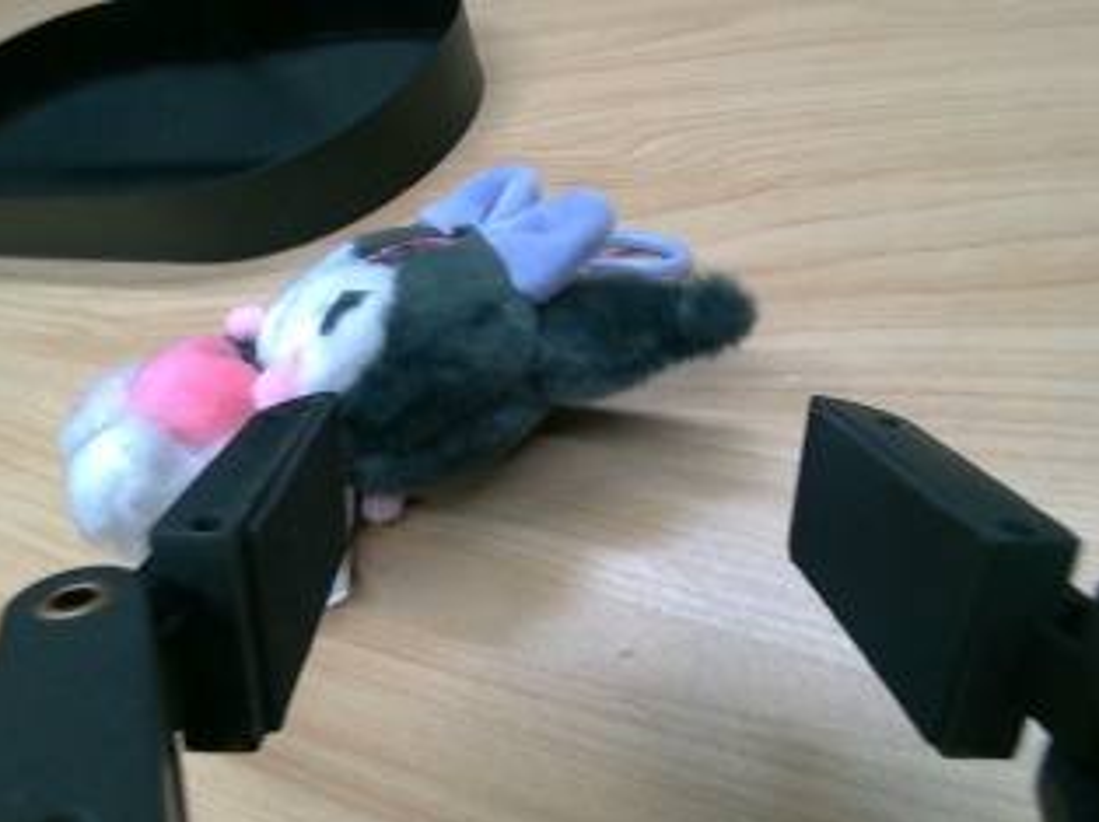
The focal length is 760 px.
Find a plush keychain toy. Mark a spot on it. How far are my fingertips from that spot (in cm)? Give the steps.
Where the fingertips would meet: at (566, 463), depth ≈ 11.2 cm
Plush keychain toy: at (505, 309), depth ≈ 14.5 cm
Ahead = object depth - fingertip depth = 14.5 - 11.2 = 3.3 cm
Right of the fingertips ≈ -0.9 cm
Down from the fingertips ≈ -2.7 cm
Straight-line distance = sqrt(ahead^2 + right^2 + down^2) = sqrt(3.3^2 + (-0.9)^2 + (-2.7)^2) = 4.4 cm
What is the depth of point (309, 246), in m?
0.251
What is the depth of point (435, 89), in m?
0.249
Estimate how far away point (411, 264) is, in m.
0.149
